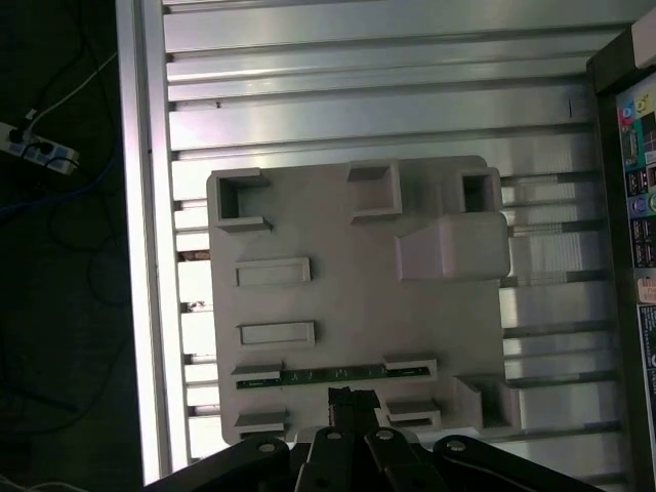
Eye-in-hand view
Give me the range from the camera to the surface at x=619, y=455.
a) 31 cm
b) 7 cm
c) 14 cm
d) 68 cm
a
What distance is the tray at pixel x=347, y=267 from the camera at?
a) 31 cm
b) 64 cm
a
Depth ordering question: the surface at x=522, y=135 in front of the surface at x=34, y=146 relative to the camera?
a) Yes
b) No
a
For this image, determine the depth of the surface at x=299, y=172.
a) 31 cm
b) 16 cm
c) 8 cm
a
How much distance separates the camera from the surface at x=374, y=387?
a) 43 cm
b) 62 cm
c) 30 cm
c
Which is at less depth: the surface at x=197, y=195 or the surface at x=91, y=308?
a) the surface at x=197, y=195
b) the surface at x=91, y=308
a
